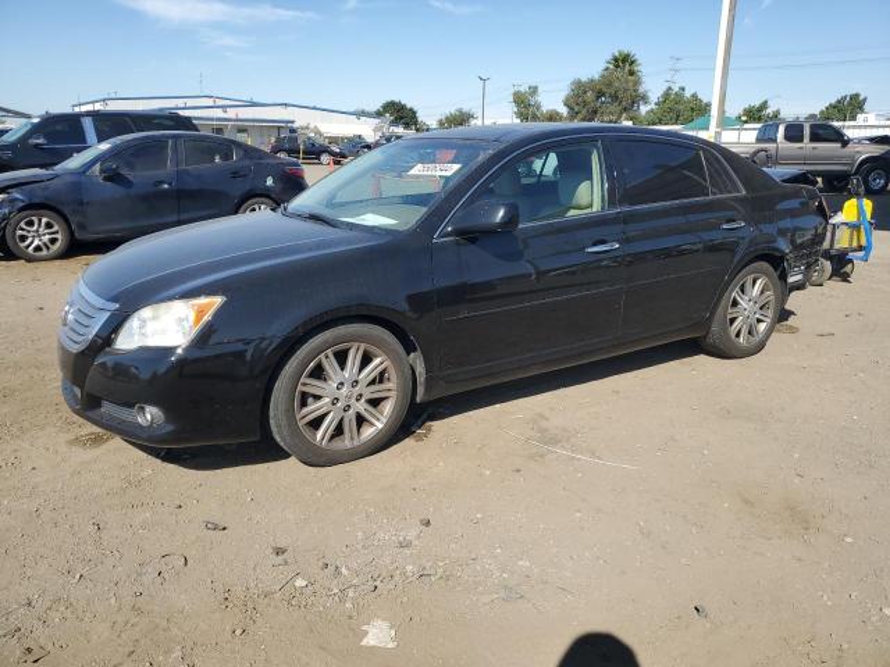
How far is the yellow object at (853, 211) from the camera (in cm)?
755.1
